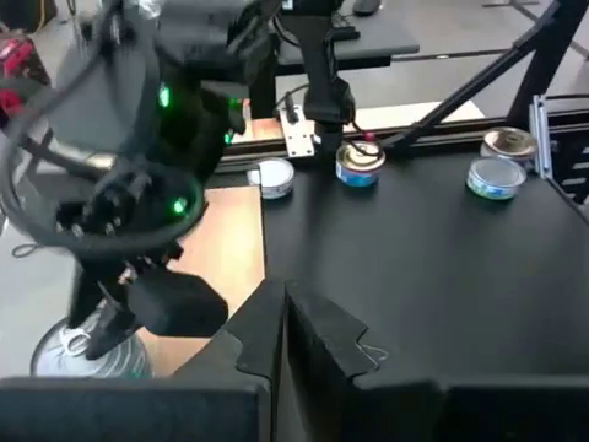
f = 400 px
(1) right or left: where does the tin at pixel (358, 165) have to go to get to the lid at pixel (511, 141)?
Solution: right
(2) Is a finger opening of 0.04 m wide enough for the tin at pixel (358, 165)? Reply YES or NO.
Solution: NO.
